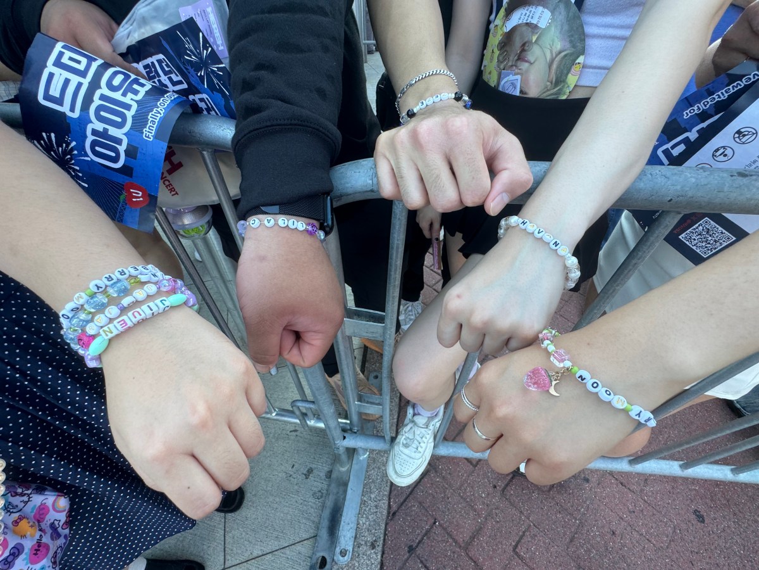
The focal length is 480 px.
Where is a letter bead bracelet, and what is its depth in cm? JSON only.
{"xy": [98, 297], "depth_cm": 24.5}
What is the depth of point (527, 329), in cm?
30.9
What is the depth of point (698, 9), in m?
0.32
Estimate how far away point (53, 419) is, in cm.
31.9
